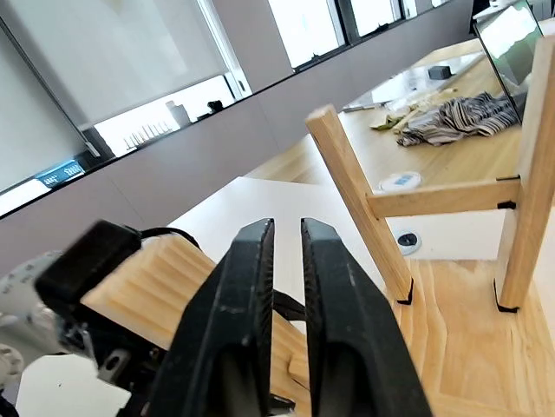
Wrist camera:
What's the straight distance from point (169, 285) over to point (131, 306) (cm)?
I'd say 1.9 centimeters.
For this image, is the camera closer to point (169, 285) or not, when compared with point (225, 270)? Reply YES or NO.
NO
How much farther off is point (351, 193) than point (372, 292) (cm)?
Around 15.5 centimeters deeper.
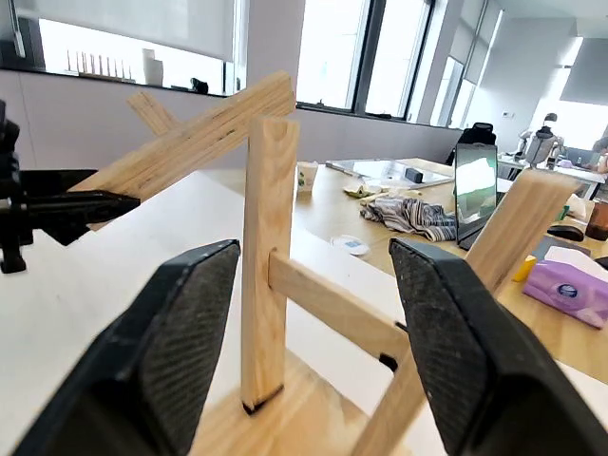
What's the straight distance from point (260, 389) over to point (138, 155) (cm)?
I'd say 22.0 centimeters.
For this image, is the camera closer to point (193, 323) or not, when compared with point (576, 338)? Reply YES or NO.
YES
How much farther off is point (138, 155) than point (194, 267) (cm)?
Around 17.0 centimeters deeper.
